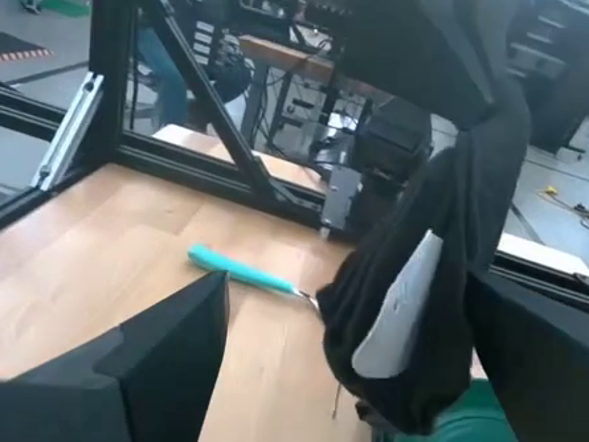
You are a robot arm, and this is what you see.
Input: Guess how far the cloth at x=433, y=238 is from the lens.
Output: Somewhere near 116 millimetres.
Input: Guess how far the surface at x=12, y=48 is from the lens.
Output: Somewhere near 3161 millimetres.
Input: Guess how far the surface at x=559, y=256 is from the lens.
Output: Somewhere near 673 millimetres.
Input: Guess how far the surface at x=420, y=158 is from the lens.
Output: Somewhere near 488 millimetres.
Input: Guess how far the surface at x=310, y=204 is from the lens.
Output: Somewhere near 564 millimetres.
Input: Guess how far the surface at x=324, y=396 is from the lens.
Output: Somewhere near 339 millimetres.
